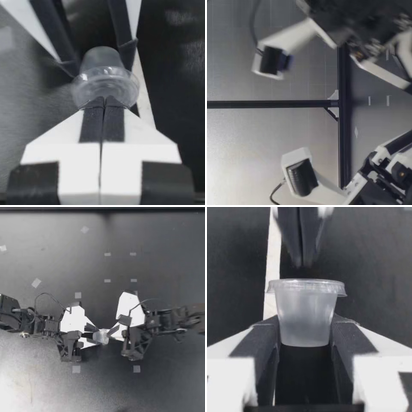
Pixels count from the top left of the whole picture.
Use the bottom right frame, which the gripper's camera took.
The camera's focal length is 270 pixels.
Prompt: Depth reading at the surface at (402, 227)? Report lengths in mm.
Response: 194

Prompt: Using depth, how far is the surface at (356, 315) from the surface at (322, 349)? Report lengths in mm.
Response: 30

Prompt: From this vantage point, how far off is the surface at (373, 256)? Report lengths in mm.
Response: 185

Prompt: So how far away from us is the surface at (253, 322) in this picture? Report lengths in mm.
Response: 166

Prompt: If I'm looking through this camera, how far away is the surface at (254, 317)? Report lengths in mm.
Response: 167

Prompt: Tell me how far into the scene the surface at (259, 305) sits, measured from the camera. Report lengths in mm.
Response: 169

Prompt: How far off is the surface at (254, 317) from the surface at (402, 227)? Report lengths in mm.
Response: 121

